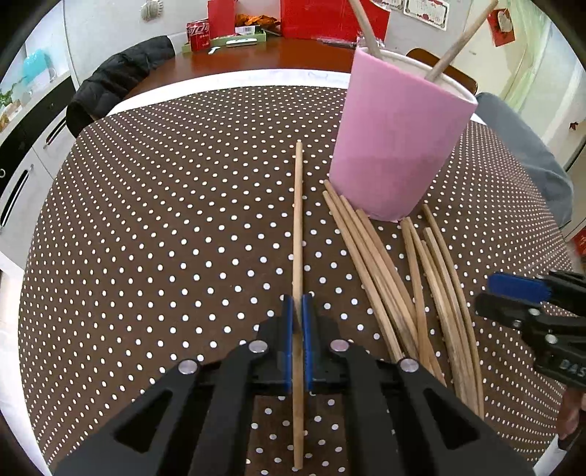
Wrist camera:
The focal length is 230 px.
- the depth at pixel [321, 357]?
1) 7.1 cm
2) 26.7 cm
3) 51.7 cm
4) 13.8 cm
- 1) 7.1 cm
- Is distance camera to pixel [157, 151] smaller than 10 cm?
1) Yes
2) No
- 2) No
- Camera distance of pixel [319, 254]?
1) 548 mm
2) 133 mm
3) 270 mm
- 2) 133 mm
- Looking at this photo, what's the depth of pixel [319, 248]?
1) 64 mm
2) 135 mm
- 2) 135 mm
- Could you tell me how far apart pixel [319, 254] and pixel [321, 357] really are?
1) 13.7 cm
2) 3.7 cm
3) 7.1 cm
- 3) 7.1 cm
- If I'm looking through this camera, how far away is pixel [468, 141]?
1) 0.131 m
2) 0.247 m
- 2) 0.247 m
